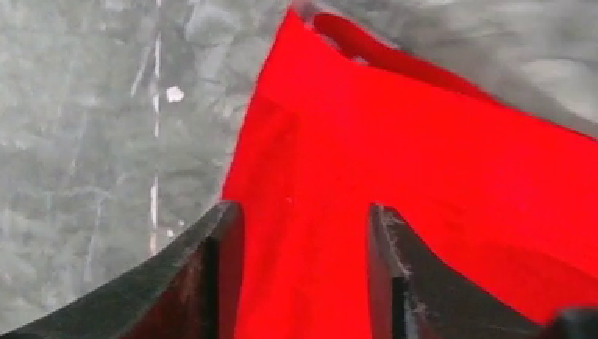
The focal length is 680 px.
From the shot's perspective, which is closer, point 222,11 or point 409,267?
point 409,267

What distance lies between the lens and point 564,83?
0.184 m

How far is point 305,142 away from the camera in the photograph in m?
0.227

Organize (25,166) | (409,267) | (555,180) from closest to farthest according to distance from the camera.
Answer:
1. (409,267)
2. (555,180)
3. (25,166)

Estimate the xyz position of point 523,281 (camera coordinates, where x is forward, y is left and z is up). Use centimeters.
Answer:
(20.2, -6.8, -3.4)

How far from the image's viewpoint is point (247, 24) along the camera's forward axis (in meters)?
0.235

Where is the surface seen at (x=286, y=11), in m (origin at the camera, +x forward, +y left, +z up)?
(0.224, 0.004, 0.053)

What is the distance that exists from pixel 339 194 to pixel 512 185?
0.058 m

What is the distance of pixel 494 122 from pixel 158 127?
13.8 cm

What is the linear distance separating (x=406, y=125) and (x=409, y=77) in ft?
0.049

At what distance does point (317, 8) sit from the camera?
0.717ft

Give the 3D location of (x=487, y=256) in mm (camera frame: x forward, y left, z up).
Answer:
(205, -58, -26)

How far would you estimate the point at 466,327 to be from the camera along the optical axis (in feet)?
0.258

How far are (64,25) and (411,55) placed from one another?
0.515ft

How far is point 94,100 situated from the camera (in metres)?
0.289

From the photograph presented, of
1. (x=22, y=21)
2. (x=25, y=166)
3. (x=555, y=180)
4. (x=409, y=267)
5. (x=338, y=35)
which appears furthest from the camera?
(x=25, y=166)

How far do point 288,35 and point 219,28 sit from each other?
1.34 inches

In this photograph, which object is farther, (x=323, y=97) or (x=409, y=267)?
(x=323, y=97)

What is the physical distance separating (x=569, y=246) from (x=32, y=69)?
236mm

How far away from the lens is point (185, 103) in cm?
26.2

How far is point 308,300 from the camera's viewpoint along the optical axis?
0.246 metres

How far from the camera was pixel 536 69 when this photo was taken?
187 millimetres

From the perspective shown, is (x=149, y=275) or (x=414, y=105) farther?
(x=414, y=105)
